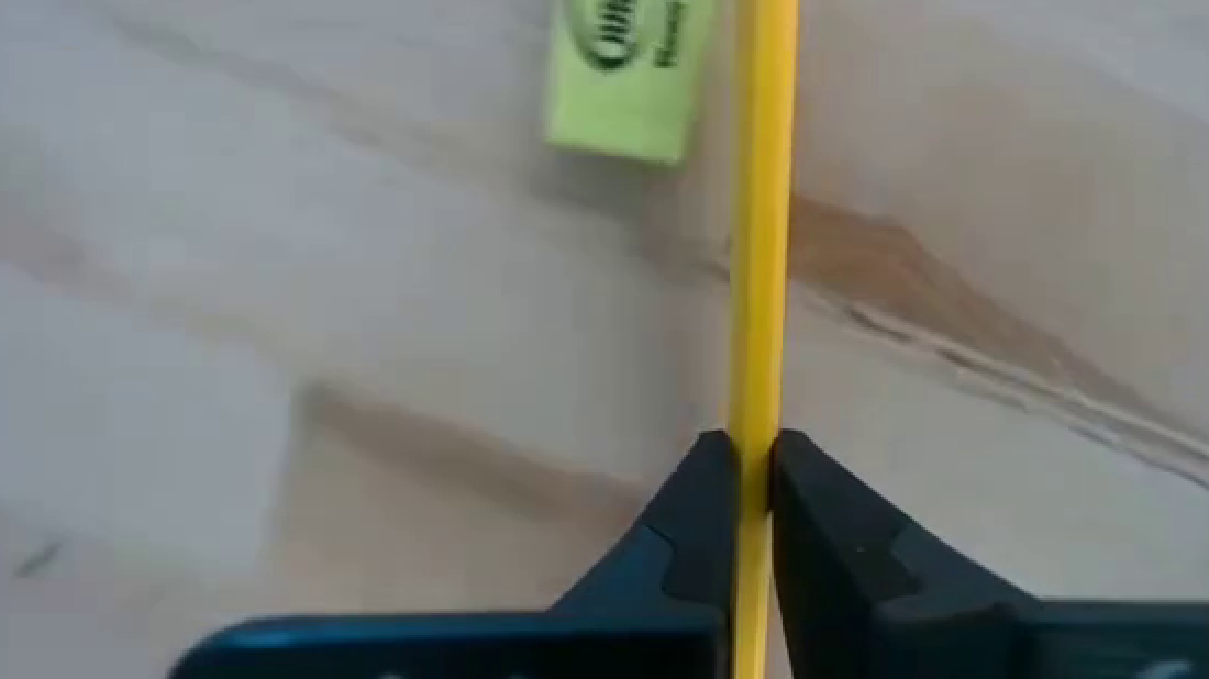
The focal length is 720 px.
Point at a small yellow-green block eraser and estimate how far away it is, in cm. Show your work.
Pixel: (629, 45)
Edge pixels: (550, 42), (703, 56)
Size in pixels = sqrt((703 - 550)^2 + (56 - 42)^2) = 154 px
Real size: about 2.0 cm
Distance = focal length * real size / size in pixels = 720 * 2.0 / 154 = 9.4 cm
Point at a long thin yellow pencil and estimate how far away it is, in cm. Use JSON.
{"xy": [759, 187], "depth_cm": 9.6}
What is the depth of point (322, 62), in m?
0.098
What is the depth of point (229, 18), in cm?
9.7
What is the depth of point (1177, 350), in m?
0.112
